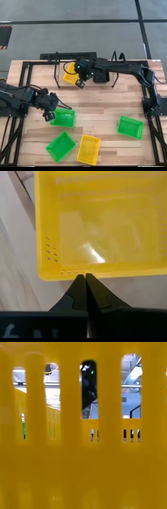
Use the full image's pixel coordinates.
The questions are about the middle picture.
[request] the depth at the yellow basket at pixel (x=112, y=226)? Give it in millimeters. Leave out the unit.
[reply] 235
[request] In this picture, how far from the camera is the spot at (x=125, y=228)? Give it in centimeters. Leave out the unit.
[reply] 23.4
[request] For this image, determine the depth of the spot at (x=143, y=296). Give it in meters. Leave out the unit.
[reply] 0.226
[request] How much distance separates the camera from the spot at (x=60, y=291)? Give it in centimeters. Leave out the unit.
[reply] 23.2
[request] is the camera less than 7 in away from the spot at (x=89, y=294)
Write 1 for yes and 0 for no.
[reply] 1
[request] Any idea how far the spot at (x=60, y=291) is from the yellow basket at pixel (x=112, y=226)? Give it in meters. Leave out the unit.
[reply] 0.129
